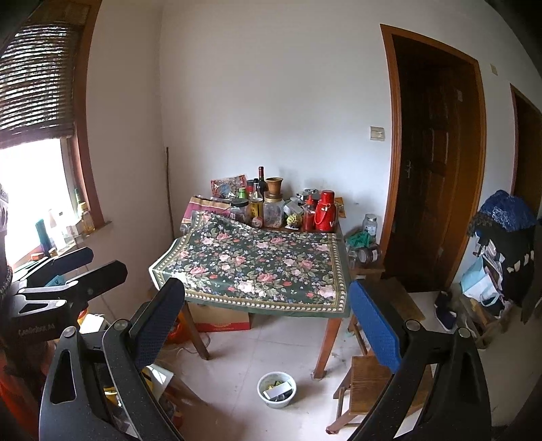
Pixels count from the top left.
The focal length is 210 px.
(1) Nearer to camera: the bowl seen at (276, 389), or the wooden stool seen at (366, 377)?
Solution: The wooden stool.
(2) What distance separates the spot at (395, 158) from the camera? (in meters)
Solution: 1.045 m.
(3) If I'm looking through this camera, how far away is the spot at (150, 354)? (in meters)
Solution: 0.068 m.
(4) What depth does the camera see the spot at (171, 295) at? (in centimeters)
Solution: 9.4 cm.
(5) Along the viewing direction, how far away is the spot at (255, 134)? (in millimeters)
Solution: 1203 mm.
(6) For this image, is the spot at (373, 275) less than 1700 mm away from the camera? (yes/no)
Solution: Yes.
